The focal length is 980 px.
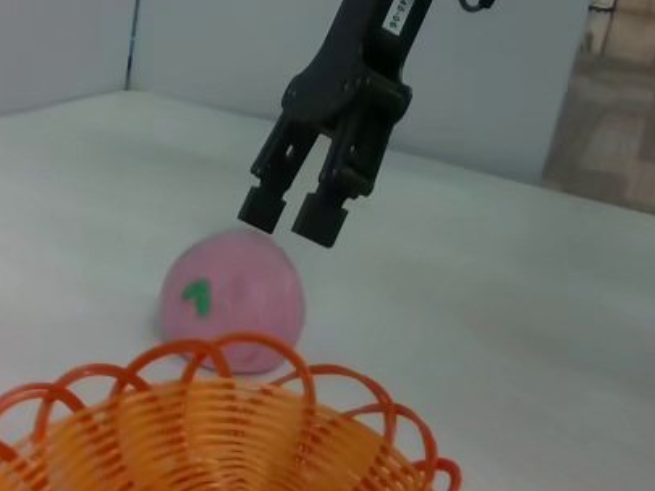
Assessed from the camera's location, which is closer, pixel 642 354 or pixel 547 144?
pixel 642 354

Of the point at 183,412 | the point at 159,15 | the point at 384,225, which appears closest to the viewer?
the point at 183,412

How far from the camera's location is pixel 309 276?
51.6 centimetres

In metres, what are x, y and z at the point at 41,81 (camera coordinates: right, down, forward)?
(-0.222, -0.128, 0.747)

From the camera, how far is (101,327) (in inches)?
16.31

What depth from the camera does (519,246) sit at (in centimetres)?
63.7

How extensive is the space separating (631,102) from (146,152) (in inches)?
113.51

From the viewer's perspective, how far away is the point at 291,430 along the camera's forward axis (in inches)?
12.36

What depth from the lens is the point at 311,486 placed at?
30.2cm

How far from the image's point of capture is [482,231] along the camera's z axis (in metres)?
0.65

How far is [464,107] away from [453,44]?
5.3 cm

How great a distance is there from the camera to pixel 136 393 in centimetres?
29.8

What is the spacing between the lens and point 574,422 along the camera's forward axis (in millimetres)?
417

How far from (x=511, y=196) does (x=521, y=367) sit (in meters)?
0.31

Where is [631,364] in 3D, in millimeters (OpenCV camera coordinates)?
(143, 56, 487)

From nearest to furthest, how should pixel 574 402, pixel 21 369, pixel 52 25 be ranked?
pixel 21 369
pixel 574 402
pixel 52 25

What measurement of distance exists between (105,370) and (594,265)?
0.40 metres

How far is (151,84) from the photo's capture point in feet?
2.89

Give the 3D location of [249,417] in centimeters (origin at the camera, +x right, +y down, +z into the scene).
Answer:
(-2.5, 5.5, 31.4)

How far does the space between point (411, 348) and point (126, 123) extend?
1.273 feet

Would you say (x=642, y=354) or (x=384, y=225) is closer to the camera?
(x=642, y=354)

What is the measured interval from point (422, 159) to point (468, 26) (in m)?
0.11

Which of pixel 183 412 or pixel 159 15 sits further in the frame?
pixel 159 15
